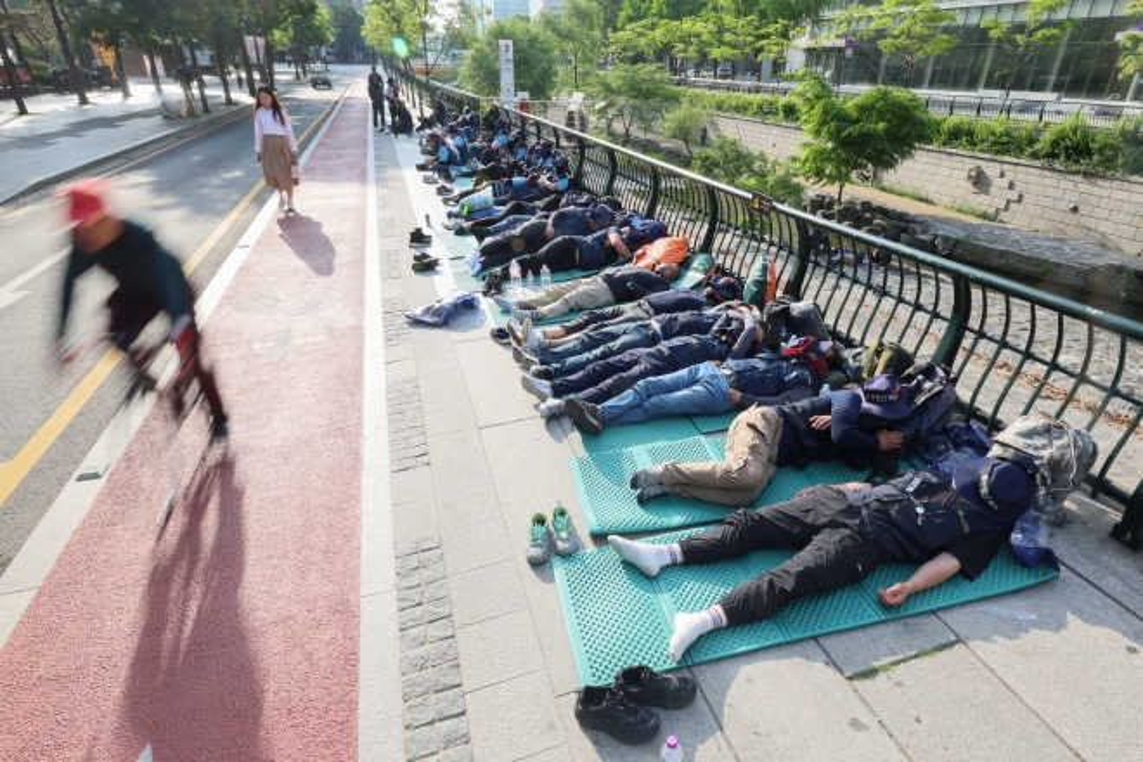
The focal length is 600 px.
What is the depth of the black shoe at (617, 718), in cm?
254.5
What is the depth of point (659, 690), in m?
2.65
